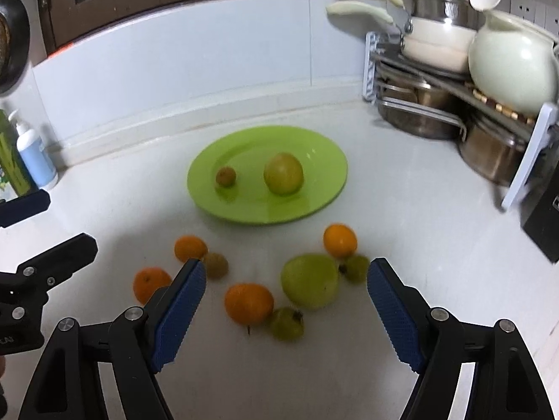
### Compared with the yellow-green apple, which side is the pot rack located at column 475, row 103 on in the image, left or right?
right

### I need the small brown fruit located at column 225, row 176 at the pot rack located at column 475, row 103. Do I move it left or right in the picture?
right

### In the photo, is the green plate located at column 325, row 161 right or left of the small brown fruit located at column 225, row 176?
right

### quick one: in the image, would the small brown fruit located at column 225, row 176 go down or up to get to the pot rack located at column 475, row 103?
up

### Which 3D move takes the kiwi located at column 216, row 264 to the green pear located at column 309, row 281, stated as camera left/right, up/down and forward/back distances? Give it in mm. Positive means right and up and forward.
[85, -1, -38]

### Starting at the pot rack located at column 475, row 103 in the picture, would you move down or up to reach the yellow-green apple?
down

